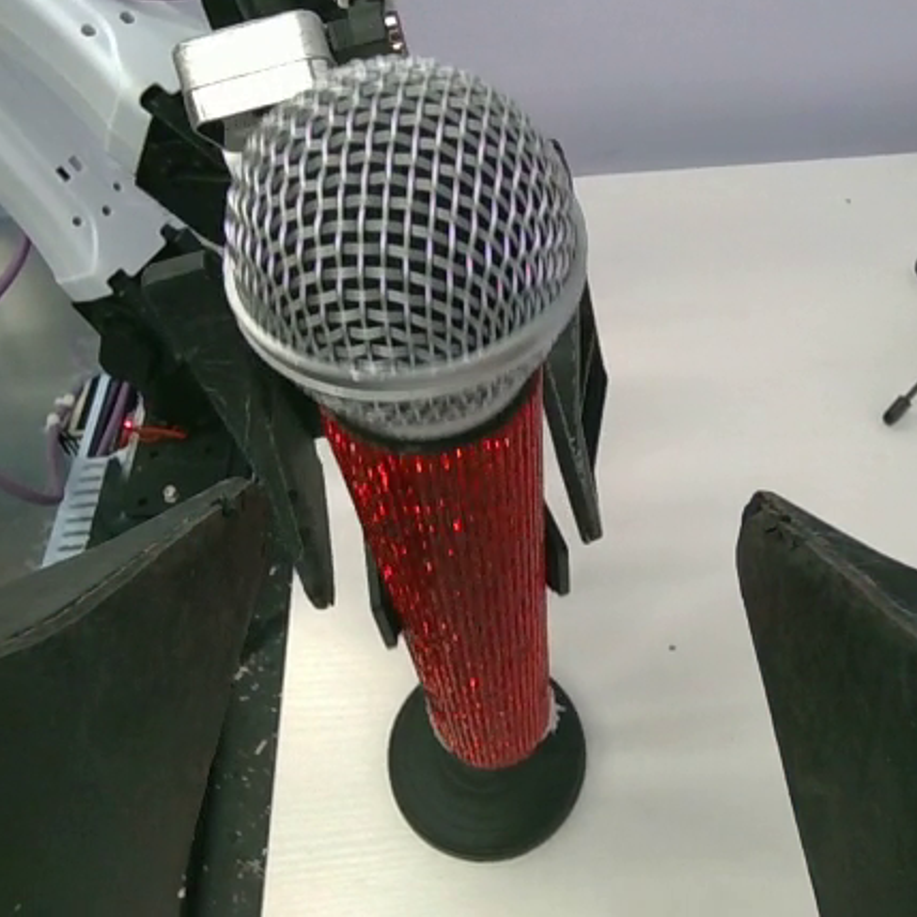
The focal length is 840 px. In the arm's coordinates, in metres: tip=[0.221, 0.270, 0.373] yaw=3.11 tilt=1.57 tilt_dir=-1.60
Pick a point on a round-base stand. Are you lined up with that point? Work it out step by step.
Round-base stand: at (477, 815)
Going straight down, the gripper lands at: (496, 503)
Error right in the picture ≈ -0.019 m
Error up in the picture ≈ 0.033 m, ignoring height (the point only appears below the landing spot because of the viewpoint)
Picture right, in the arm's axes = (cos(yaw), sin(yaw)) = (cos(3.11), sin(3.11)) = (-1.000, 0.032)
Picture up, in the arm's axes = (-sin(yaw), cos(yaw)) = (-0.032, -1.000)
Move = error right × picture right + error up × picture up = -0.019 × (-1.000, 0.032) + 0.033 × (-0.032, -1.000) = (0.018, -0.034) m
New position = tip + move = (0.221, 0.270) + (0.018, -0.034) = (0.239, 0.236) m
Length of the move = √(0.018² + (-0.034)²) = 0.038 m
Lined up (within 0.02 m)? 0.038 ≥ 0.02, so no
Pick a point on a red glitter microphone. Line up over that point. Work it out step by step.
Red glitter microphone: at (407, 255)
Going straight down, the gripper lands at: (496, 503)
Error right in the picture ≈ -0.010 m
Error up in the picture ≈ 0.002 m
Picture right, in the arm's axes = (cos(yaw), sin(yaw)) = (cos(3.11), sin(3.11)) = (-1.000, 0.032)
Picture up, in the arm's axes = (-sin(yaw), cos(yaw)) = (-0.032, -1.000)
Move = error right × picture right + error up × picture up = -0.010 × (-1.000, 0.032) + 0.002 × (-0.032, -1.000) = (0.010, -0.002) m
New position = tip + move = (0.221, 0.270) + (0.010, -0.002) = (0.231, 0.268) m
Length of the move = √(0.010² + (-0.002)²) = 0.010 m
Lined up to begin with (within 0.02 m)? 0.010 < 0.02, so yes
